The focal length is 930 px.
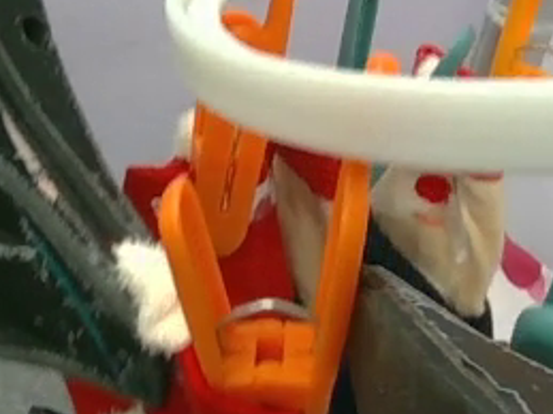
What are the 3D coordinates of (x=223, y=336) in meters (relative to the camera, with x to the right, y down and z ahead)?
(-0.009, 0.020, 0.143)

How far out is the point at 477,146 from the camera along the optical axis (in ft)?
0.365

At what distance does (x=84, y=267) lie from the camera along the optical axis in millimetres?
168

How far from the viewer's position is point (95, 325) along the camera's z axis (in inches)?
6.71

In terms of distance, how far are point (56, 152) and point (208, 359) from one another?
0.061m

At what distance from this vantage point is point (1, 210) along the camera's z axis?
17.7cm

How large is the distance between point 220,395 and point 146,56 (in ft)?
2.066

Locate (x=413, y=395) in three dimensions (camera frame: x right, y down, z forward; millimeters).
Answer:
(16, 22, 114)

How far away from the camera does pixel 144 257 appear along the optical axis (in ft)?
0.563

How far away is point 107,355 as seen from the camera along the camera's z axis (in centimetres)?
17.0

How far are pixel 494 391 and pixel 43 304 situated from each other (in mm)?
104

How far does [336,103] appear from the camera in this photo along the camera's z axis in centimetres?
11.7

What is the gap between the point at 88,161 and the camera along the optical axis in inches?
7.16

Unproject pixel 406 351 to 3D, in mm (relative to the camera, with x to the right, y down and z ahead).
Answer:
(15, 18, 116)

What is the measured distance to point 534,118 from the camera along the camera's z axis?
109 mm
